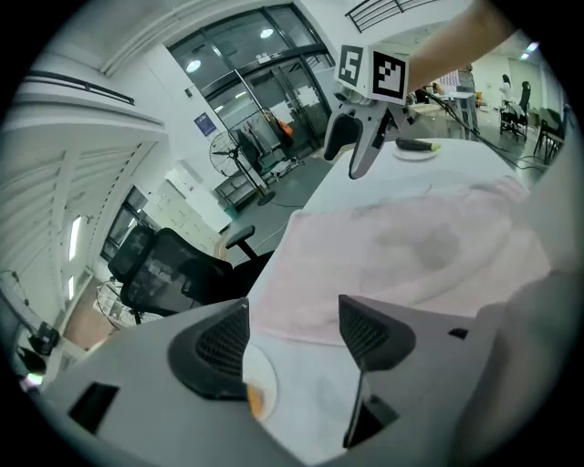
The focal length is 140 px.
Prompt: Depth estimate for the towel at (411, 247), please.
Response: approximately 7.9 inches

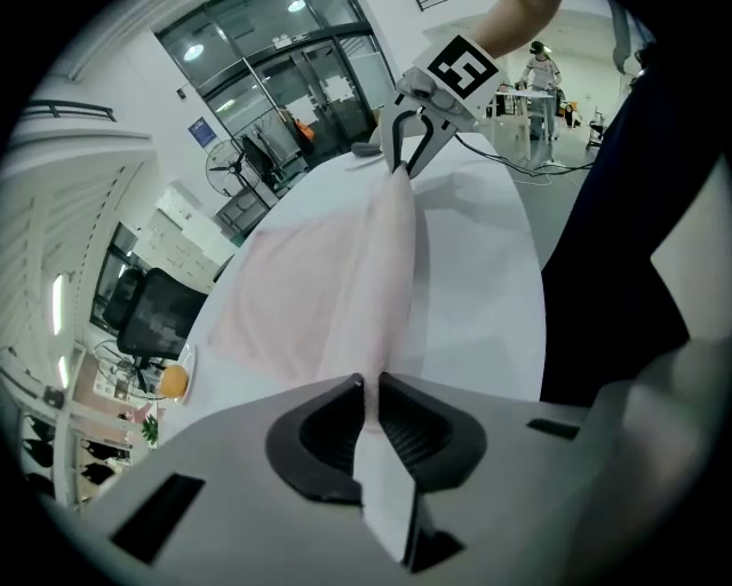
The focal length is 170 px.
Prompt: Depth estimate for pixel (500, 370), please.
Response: approximately 4.4 inches

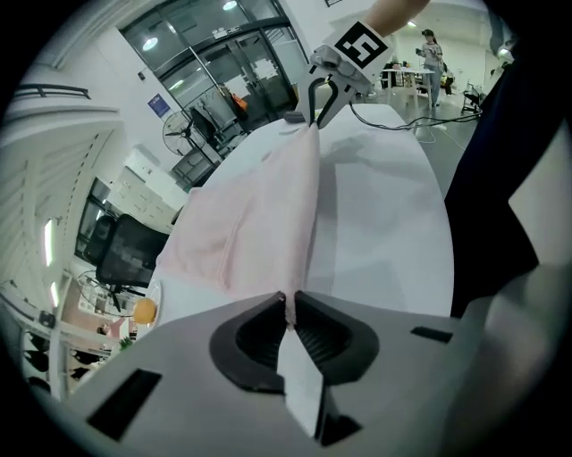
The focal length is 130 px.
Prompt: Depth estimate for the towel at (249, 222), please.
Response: approximately 9.9 inches

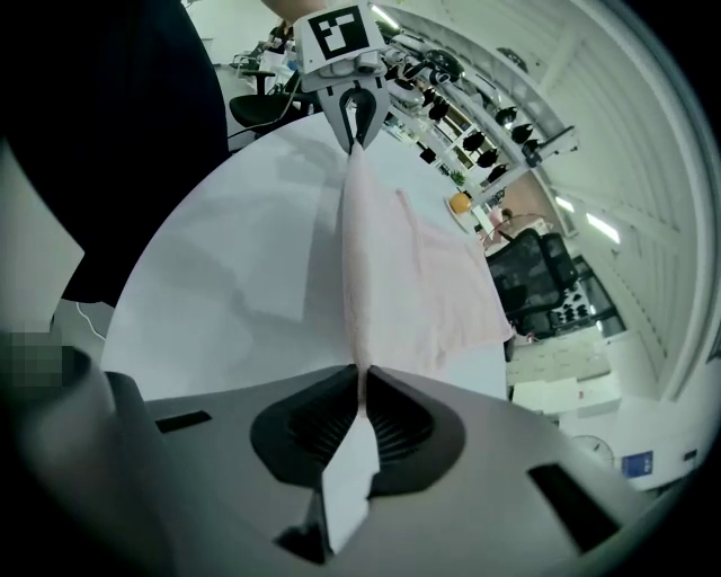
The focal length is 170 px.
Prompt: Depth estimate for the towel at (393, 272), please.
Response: approximately 9.2 inches

